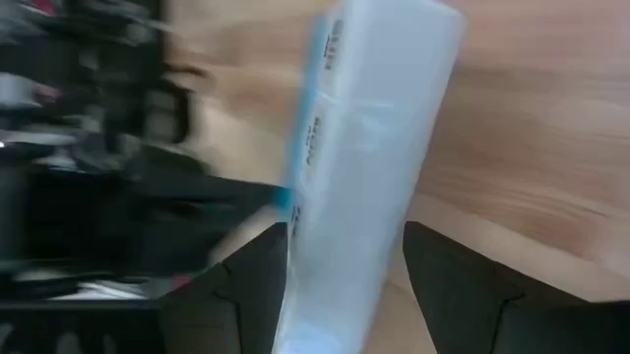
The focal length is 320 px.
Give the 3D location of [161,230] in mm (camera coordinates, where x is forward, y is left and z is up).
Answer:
(195, 94, -31)

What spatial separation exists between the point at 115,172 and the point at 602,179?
0.221m

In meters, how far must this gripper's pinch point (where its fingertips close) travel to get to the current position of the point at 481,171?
0.055

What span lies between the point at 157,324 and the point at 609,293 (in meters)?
0.115

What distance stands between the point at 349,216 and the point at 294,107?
121 millimetres

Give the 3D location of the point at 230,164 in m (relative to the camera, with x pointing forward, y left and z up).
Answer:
(0.295, 0.078, 0.014)

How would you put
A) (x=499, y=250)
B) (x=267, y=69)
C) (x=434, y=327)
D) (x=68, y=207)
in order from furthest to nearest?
1. (x=267, y=69)
2. (x=68, y=207)
3. (x=499, y=250)
4. (x=434, y=327)

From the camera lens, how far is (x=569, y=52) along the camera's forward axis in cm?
9.4

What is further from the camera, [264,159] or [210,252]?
[264,159]

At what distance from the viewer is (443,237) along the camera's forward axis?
0.090 m

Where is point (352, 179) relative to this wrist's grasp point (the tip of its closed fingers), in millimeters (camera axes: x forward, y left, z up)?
(-5, -1, 19)

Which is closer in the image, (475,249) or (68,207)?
(475,249)

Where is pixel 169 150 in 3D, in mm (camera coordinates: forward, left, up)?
(210, 96, 19)

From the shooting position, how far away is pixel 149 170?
0.644 feet

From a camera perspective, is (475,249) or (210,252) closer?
(475,249)

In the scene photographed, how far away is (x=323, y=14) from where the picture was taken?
18.4 centimetres

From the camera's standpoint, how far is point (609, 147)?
0.290ft

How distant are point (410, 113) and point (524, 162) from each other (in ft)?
0.140

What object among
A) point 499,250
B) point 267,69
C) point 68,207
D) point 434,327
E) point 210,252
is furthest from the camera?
point 267,69

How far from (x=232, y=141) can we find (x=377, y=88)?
21.7 centimetres

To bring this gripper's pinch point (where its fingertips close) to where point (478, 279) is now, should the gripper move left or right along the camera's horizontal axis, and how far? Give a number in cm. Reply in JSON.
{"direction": "right", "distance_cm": 2.3}

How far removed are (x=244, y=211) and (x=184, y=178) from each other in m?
0.043

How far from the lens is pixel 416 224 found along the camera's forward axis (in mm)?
100

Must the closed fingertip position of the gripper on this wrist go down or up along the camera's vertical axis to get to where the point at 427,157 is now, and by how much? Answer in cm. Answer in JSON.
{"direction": "up", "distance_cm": 2.8}

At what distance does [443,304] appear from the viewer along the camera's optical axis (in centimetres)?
7.9

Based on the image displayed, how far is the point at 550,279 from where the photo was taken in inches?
3.95

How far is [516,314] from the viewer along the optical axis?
2.15 inches
